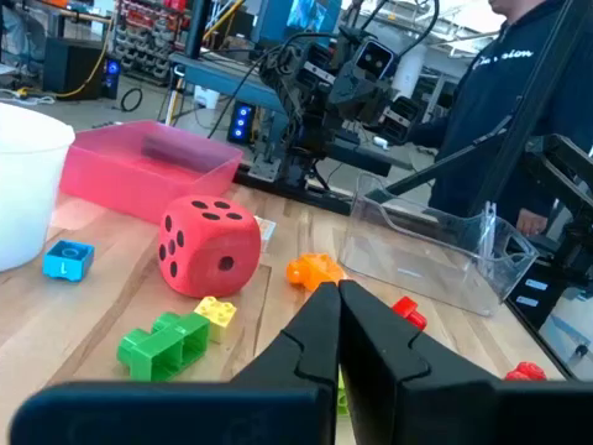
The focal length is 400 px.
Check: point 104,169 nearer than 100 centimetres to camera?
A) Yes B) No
A
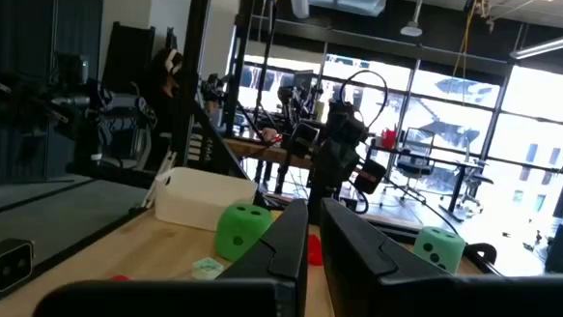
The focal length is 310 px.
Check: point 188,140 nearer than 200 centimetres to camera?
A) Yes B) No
A
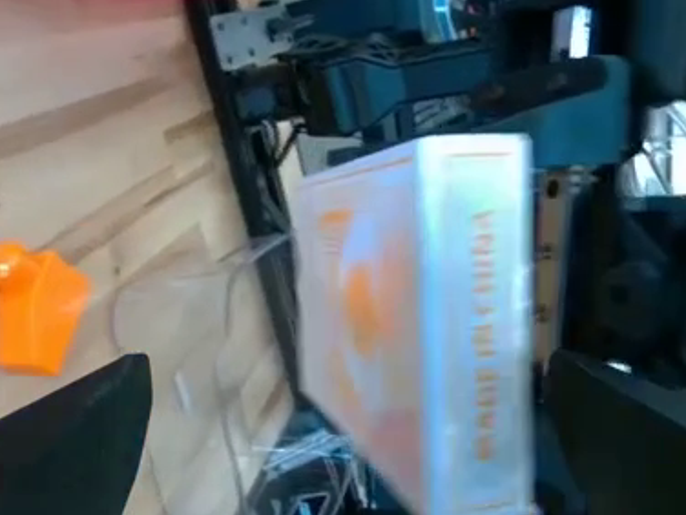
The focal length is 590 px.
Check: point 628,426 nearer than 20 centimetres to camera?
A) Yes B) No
A
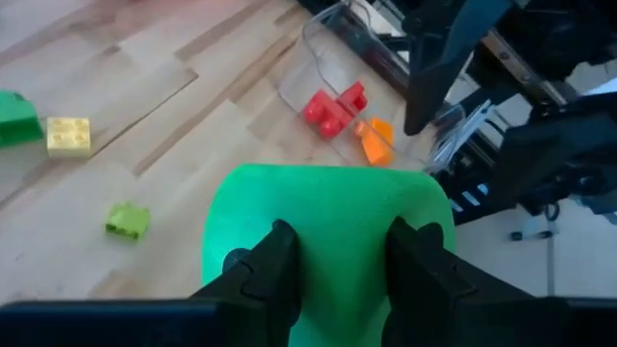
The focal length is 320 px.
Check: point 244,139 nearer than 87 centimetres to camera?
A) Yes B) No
A
